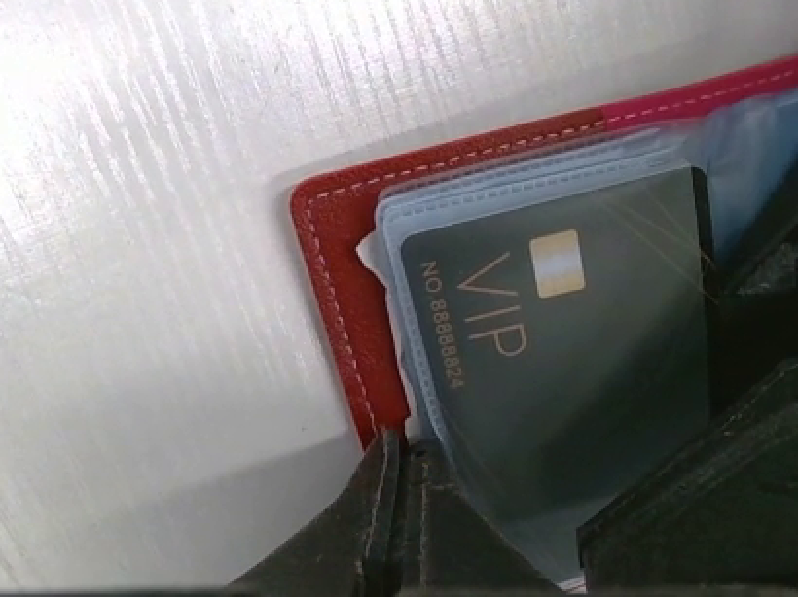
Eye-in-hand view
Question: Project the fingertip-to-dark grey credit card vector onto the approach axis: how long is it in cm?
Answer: 1.5

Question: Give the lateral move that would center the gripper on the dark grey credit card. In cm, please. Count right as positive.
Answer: 2.7

